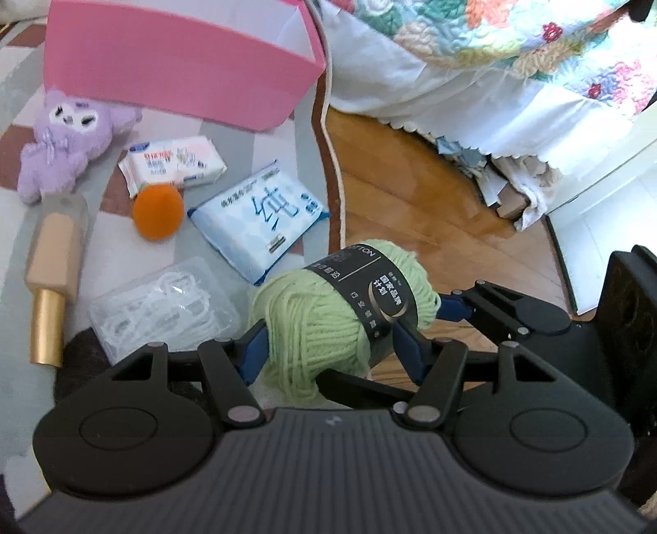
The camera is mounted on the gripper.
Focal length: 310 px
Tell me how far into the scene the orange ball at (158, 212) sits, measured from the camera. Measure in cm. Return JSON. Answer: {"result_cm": 18.1}
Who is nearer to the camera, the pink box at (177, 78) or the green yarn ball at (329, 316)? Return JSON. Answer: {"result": "green yarn ball"}
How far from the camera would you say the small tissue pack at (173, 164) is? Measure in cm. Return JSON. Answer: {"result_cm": 21.4}
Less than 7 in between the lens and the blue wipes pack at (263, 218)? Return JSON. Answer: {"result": false}
